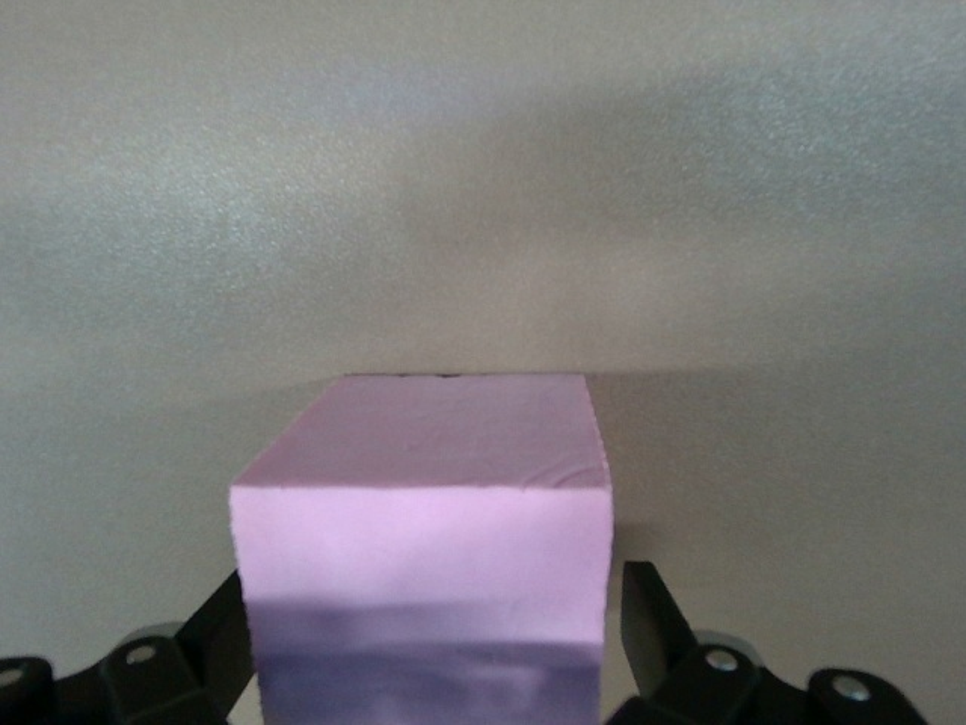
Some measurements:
<question>From fingertips to the block, what's the distance? Answer in a sentence.</question>
<answer>The block is 7.9 cm away.</answer>
